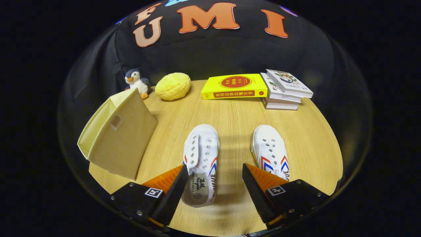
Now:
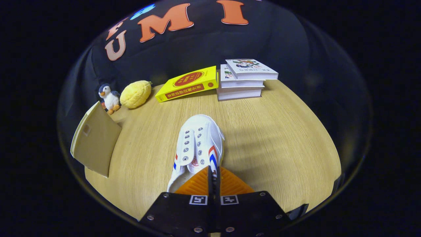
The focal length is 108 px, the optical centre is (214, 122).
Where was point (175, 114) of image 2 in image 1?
[227, 115]
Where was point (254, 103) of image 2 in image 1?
[293, 115]
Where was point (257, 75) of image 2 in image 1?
[299, 92]
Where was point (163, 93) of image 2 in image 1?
[212, 92]
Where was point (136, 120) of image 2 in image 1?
[177, 114]
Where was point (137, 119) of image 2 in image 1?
[178, 113]
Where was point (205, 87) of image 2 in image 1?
[255, 94]
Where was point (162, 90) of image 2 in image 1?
[207, 87]
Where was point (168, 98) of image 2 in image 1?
[215, 97]
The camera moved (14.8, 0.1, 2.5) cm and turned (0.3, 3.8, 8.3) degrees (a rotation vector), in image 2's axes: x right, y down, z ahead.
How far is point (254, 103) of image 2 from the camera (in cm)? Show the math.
Match in image 1: (293, 115)
Lens distortion: too large to triangulate
Depth by eye ≈ 34.6 cm
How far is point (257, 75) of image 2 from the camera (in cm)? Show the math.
Match in image 1: (299, 92)
Lens distortion: too large to triangulate
Depth by eye ≈ 31.6 cm
